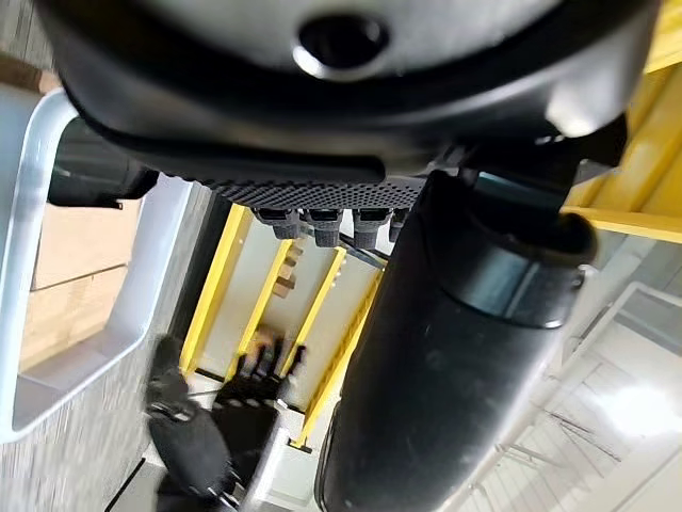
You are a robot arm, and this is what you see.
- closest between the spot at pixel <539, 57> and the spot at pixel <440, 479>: spot at pixel <539, 57>
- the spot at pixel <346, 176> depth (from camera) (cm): 7
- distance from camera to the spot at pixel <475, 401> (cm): 7
